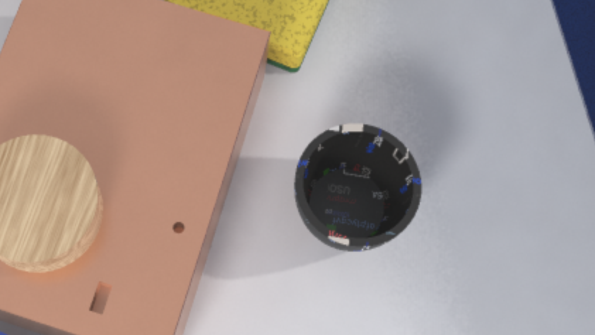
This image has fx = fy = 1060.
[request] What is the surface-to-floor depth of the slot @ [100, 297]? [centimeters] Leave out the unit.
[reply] 1
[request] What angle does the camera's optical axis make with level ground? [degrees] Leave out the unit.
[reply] 74
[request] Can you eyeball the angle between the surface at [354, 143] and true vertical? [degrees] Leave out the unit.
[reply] 7
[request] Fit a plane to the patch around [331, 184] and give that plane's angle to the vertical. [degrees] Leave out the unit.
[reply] 90
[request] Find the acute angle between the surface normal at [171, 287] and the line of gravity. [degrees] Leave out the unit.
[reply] 0
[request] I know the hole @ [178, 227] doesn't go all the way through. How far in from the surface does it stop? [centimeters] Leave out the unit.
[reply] 1
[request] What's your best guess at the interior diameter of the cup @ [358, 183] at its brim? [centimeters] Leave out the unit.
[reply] 5
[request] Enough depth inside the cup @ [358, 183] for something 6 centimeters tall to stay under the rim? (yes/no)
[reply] no
